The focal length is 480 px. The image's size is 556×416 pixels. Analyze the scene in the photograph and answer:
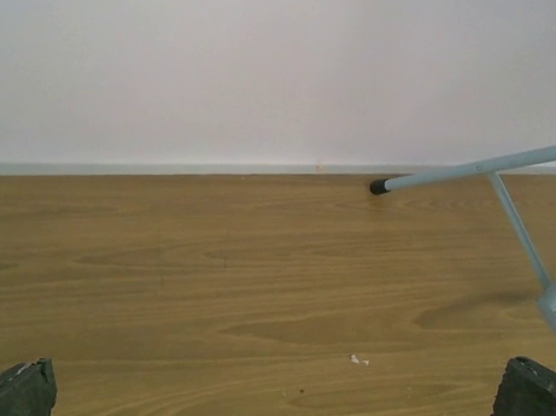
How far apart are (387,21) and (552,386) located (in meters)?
0.498

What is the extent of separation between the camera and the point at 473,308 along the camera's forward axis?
498mm

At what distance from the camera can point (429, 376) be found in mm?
431

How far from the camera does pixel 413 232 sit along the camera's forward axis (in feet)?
1.860

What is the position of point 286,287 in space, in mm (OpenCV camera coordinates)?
(8, 80, 474)

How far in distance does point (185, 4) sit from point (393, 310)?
0.364 m

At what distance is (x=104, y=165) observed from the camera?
1.832 ft

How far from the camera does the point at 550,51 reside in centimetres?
58.5

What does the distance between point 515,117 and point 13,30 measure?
61.1cm

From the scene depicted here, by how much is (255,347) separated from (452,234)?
0.295 metres

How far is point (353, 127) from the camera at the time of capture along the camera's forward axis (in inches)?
23.81

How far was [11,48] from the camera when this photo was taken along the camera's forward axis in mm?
449

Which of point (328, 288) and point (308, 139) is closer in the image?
point (328, 288)

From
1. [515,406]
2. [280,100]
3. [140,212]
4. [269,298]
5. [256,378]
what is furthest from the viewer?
[280,100]

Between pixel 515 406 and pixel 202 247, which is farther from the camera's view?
pixel 202 247

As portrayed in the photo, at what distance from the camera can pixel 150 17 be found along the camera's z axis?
1.497 ft

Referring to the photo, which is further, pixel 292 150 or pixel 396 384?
pixel 292 150

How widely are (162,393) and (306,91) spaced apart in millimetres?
360

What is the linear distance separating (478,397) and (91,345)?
0.345 m

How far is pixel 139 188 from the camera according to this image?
53.7 cm

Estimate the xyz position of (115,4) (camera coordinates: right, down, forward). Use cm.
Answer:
(-15.2, -19.0, 44.1)

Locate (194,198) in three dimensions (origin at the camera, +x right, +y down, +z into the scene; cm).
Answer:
(-9.5, -1.1, 54.2)

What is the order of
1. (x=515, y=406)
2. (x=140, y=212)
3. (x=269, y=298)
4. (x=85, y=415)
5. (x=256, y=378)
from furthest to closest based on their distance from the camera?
1. (x=140, y=212)
2. (x=269, y=298)
3. (x=256, y=378)
4. (x=85, y=415)
5. (x=515, y=406)
